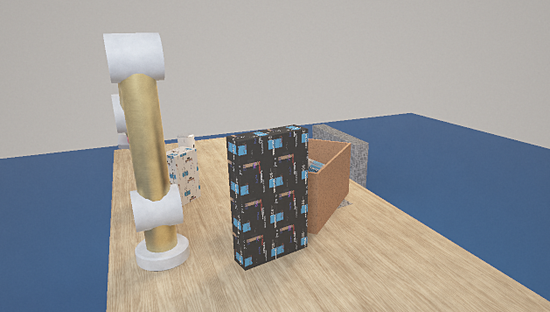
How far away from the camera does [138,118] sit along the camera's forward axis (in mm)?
762

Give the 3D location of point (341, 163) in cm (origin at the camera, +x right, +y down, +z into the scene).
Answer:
(19.6, 2.3, 111.0)

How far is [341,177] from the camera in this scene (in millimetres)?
1129

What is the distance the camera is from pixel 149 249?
85.4cm

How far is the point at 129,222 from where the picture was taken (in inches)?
42.19

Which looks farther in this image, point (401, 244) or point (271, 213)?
point (401, 244)

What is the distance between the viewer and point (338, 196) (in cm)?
112.9

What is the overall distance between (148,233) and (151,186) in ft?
0.381

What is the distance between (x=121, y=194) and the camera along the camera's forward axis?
49.95 inches

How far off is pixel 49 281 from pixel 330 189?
7.127ft

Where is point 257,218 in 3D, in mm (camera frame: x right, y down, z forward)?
(-38, 137, 815)

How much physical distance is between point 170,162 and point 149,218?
345 millimetres

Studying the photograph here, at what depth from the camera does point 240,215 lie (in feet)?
2.620

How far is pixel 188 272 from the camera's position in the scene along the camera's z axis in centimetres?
83.3

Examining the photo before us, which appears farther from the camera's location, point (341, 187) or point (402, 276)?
point (341, 187)

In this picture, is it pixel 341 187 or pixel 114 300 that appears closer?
pixel 114 300

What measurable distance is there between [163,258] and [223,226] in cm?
23.3
